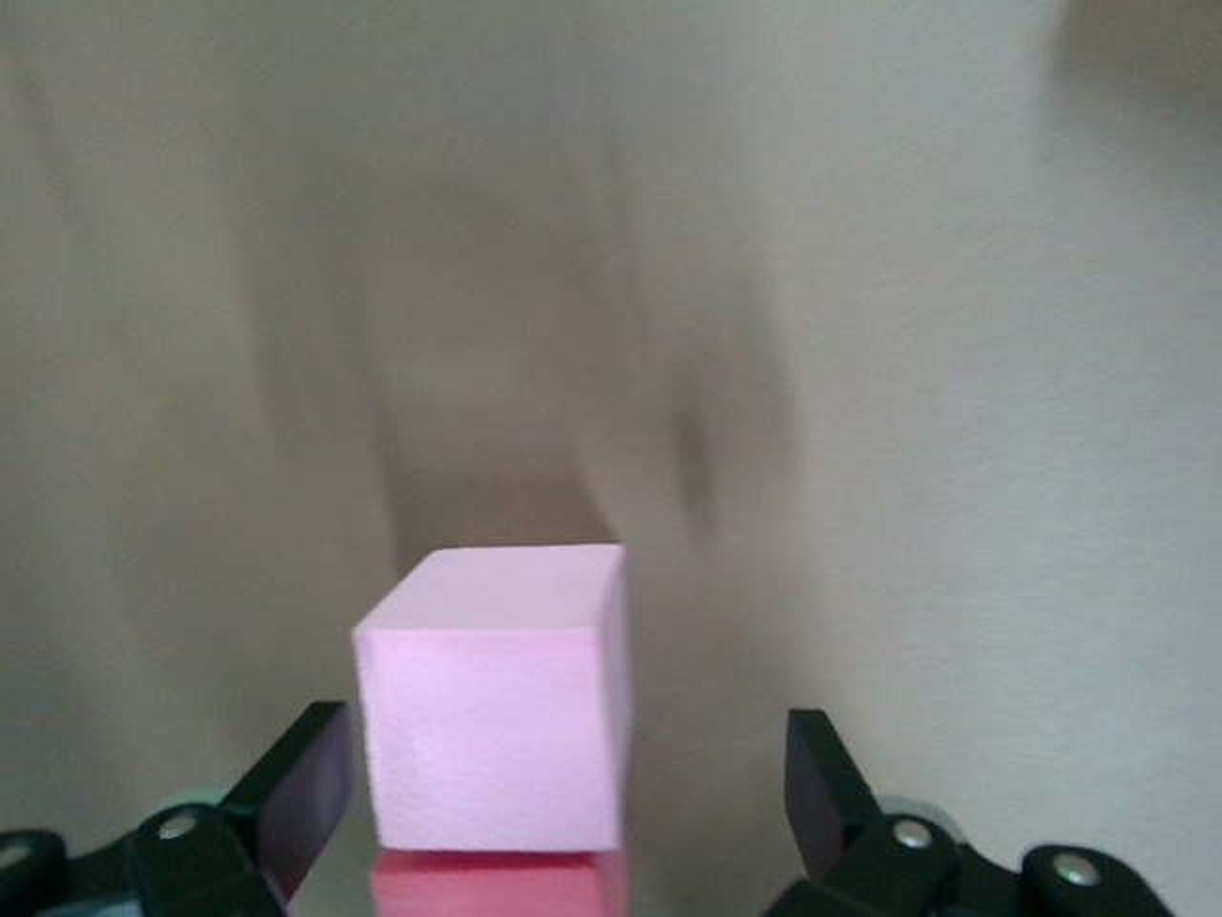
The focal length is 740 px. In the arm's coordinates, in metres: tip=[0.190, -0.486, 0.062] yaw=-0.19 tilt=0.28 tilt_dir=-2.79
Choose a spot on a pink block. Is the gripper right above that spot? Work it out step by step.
Pink block: pixel (493, 654)
Where the gripper would land: (570, 746)
Offset right in the image: about -0.016 m
Offset up in the image: about 0.022 m
Image right, in the arm's axes = (cos(yaw), sin(yaw)) = (cos(-0.19), sin(-0.19)) = (0.982, -0.189)
Image up, in the arm's axes = (-sin(yaw), cos(yaw)) = (0.189, 0.982)
Move = offset right * image right + offset up * image up = -0.016 * (0.982, -0.189) + 0.022 * (0.189, 0.982) = (-0.012, 0.025) m
New position = tip + move = (0.190, -0.486) + (-0.012, 0.025) = (0.178, -0.461) m
Distance to move = sqrt((-0.012)^2 + 0.025^2) = 0.028 m
Lined up (within 0.02 m)? 0.028 >= 0.02, so no
